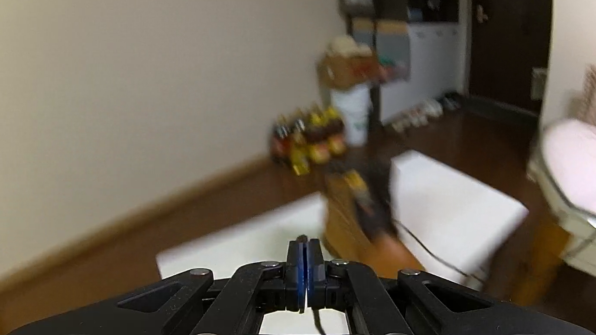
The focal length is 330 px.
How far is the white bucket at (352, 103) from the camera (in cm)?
247.5
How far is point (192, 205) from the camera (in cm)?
197.2
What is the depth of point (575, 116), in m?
1.416
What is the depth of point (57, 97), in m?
1.313
